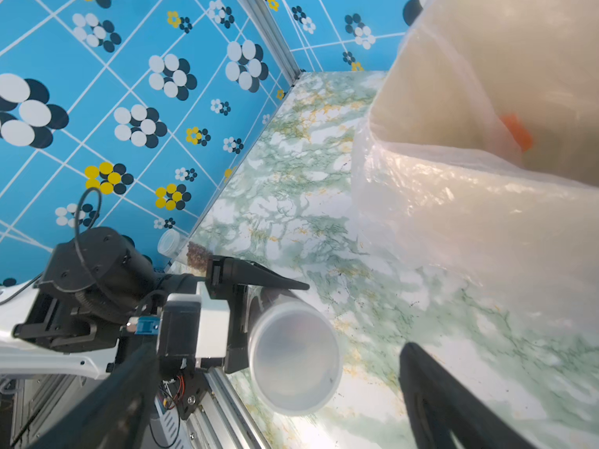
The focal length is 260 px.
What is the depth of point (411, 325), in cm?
36.2
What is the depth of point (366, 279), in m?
0.421
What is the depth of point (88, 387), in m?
0.631
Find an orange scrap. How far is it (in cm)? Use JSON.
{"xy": [515, 132], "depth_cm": 30.0}
